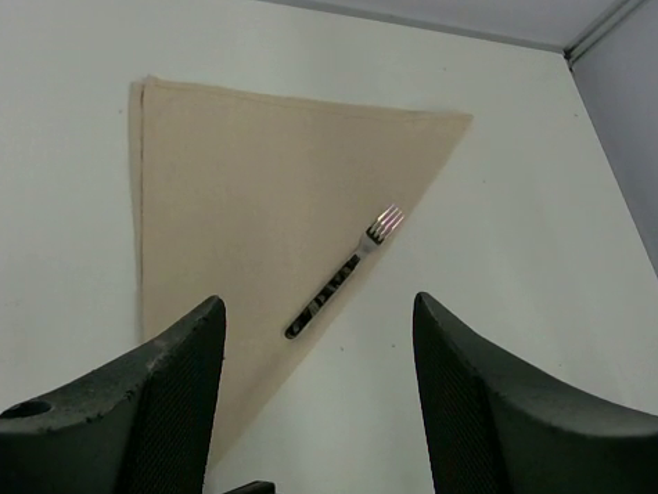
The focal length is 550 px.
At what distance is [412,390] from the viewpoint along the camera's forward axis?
1.988 feet

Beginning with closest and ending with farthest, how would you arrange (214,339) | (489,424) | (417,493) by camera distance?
(489,424) < (214,339) < (417,493)

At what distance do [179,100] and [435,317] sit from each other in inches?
22.75

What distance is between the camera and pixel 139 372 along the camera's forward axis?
0.290 feet

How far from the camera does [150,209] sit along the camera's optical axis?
56.5cm

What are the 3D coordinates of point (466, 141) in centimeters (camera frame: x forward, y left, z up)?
(79.4, -20.1, 15.5)

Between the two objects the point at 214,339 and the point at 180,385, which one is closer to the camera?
the point at 180,385

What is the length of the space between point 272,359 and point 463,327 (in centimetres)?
46.3

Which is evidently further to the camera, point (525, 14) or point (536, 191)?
point (525, 14)

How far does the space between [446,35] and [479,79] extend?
9.3 cm

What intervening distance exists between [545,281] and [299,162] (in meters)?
0.37

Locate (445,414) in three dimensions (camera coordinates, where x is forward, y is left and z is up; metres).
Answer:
(0.106, -0.023, -0.032)

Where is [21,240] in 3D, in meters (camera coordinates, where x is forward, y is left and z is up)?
(0.504, 0.290, 0.007)

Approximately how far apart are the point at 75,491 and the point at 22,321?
489 mm

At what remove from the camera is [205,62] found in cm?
66.6

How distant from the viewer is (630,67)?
0.94 metres

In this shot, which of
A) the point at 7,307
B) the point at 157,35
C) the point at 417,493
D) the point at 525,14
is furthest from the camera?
the point at 525,14

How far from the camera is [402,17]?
861mm

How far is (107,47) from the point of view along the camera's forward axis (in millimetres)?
619

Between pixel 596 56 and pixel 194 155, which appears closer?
pixel 194 155

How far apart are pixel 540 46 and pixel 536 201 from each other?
1.235 ft

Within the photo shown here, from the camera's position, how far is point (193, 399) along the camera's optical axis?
108mm

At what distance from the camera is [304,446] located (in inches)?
21.13
